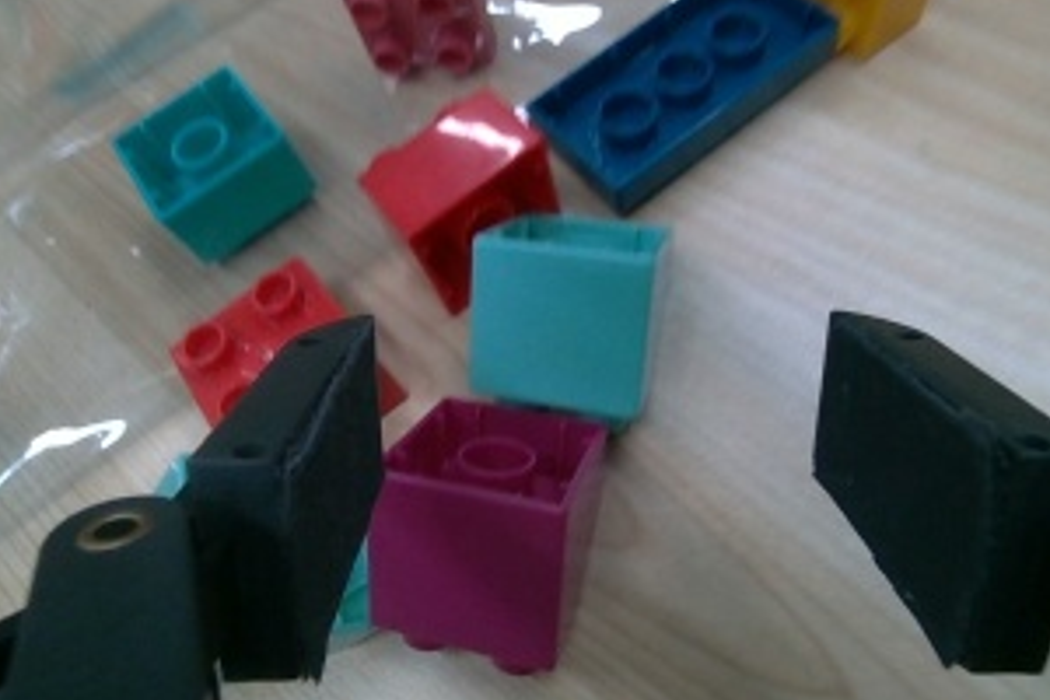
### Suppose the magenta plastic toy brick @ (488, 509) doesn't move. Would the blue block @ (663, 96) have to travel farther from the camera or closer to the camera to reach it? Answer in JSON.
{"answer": "closer"}

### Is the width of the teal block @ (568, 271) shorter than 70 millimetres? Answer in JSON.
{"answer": true}

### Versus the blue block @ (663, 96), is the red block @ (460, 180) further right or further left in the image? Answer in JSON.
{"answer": "left"}

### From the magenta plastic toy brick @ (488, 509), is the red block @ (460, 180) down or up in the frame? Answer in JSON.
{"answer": "up"}

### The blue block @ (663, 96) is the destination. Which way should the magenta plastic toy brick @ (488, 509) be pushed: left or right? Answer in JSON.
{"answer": "right"}

